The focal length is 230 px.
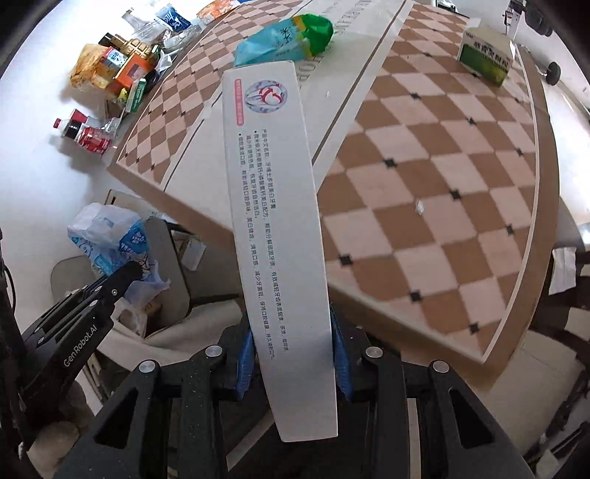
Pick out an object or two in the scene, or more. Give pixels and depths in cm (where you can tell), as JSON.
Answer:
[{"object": "checkered table", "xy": [442, 177], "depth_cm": 20.1}, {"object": "long white toothpaste box", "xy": [276, 206], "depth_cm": 9.8}, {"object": "green medicine box", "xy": [487, 55]}]

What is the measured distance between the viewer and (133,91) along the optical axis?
15.80 inches

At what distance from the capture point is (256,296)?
99mm

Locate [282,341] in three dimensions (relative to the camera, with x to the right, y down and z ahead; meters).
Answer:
(-0.005, 0.041, 0.099)

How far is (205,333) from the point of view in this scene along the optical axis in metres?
0.79

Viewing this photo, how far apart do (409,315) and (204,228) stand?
0.28 m

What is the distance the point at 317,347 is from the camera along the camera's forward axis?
99mm

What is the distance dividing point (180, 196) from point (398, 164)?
0.31 metres

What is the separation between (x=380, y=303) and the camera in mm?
214

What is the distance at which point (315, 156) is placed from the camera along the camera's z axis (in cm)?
25.2

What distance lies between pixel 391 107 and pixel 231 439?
3.076ft

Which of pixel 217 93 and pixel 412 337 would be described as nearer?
pixel 412 337

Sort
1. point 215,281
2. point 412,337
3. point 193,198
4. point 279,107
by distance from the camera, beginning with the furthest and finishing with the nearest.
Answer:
1. point 215,281
2. point 193,198
3. point 412,337
4. point 279,107

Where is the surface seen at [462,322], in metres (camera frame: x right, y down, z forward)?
(0.176, 0.075, 0.181)

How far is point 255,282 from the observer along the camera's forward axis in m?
0.10

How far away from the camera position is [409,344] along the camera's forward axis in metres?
0.20

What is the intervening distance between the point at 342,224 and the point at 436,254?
105mm

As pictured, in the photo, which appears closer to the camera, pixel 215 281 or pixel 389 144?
pixel 389 144
